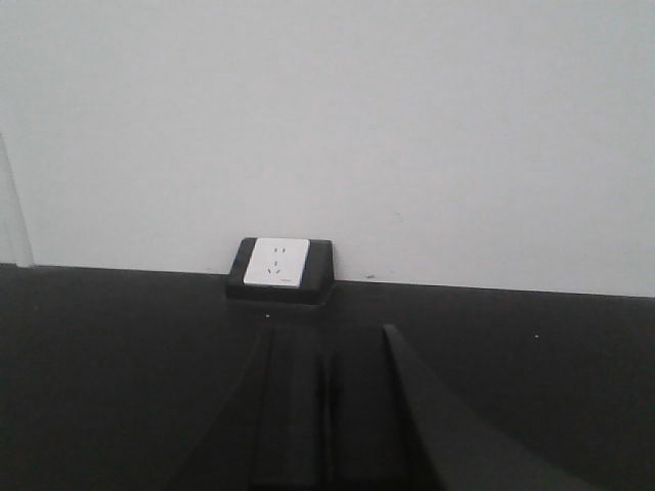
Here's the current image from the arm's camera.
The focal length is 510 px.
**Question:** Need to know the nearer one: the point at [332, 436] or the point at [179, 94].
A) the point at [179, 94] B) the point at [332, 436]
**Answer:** B

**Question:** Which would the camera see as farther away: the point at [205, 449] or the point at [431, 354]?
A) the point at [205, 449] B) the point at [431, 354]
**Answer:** B

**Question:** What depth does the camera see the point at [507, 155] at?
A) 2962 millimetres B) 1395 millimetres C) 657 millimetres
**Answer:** C

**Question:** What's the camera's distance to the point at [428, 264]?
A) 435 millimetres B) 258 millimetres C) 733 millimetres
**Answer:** C

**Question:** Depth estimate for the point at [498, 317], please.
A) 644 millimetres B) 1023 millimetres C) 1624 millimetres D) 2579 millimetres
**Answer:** A

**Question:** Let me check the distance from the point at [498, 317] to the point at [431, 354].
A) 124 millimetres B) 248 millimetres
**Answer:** A

